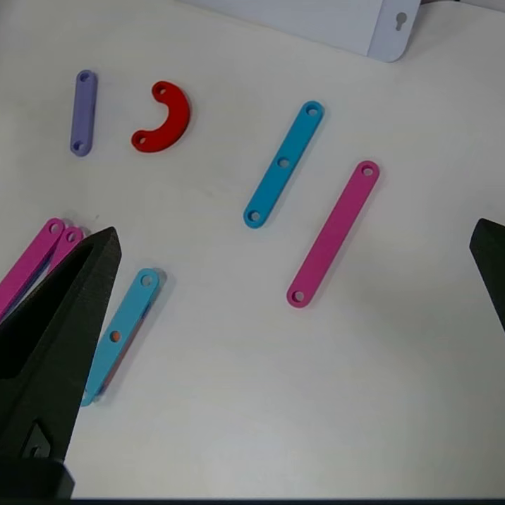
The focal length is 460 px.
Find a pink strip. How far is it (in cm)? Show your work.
Pixel: (333, 232)
Opposite edges: (293, 306), (372, 162)
Size in the image = √((372 - 293)² + (306 - 162)²) = 164 px
True size ≈ 13.1 cm
Distance from the camera = focal length × true size / size in the image = 460 × 13.1 / 164 = 36.7 cm
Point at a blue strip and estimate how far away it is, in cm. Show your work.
Pixel: (271, 186)
Opposite edges: (249, 226), (318, 102)
Size in the image = √((318 - 249)² + (226 - 102)²) = 142 px
True size ≈ 12.0 cm
Distance from the camera = focal length × true size / size in the image = 460 × 12.0 / 142 = 38.9 cm
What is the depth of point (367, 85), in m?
0.386
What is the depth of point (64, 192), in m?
0.420
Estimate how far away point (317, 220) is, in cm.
36.6
